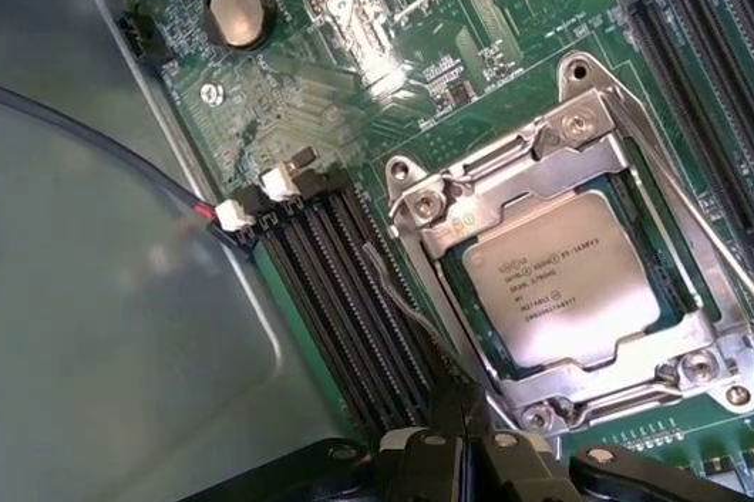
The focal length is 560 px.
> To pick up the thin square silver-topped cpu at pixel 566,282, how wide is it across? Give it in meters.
0.043 m
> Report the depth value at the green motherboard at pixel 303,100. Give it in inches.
6.8 in
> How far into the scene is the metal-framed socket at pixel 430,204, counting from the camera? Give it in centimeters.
15.9 cm
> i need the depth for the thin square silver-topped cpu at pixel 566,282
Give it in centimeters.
14.8 cm
